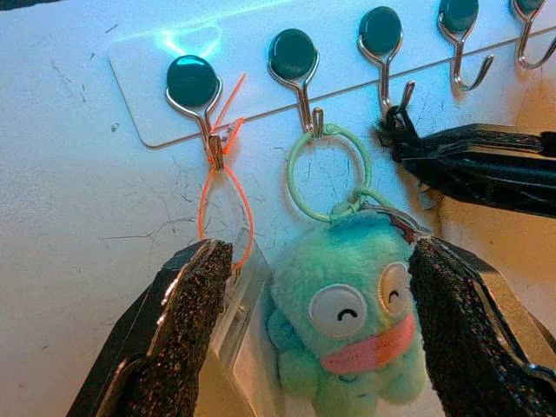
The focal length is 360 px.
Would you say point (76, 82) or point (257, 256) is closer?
point (76, 82)

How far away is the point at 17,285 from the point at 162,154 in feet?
0.24

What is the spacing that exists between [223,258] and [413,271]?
5.7 centimetres

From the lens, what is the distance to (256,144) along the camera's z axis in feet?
0.49

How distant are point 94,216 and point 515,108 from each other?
20.8 cm

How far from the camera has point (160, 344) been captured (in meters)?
0.07

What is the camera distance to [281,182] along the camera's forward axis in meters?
0.15

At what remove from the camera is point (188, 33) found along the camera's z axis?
134 mm

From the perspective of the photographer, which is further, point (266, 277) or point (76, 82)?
point (266, 277)

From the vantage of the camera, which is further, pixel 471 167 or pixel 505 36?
pixel 505 36

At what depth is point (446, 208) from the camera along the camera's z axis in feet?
0.59

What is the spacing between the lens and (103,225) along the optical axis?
0.454 ft

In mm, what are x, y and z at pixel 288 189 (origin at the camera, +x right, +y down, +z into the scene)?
(3, -8, 156)

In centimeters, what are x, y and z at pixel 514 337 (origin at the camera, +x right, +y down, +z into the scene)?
(4.3, 2.4, 6.5)

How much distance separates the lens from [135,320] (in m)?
0.07

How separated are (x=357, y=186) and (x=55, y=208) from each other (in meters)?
0.12

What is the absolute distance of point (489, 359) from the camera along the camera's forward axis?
6.6 cm

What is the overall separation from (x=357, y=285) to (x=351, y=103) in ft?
0.26

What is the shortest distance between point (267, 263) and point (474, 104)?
13.0 cm

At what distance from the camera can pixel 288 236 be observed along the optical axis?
0.522 feet

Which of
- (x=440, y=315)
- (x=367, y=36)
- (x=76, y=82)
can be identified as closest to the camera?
(x=440, y=315)

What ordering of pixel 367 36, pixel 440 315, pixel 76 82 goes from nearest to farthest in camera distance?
pixel 440 315, pixel 76 82, pixel 367 36

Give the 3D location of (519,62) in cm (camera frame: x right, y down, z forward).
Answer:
(12.1, -7.4, 17.9)
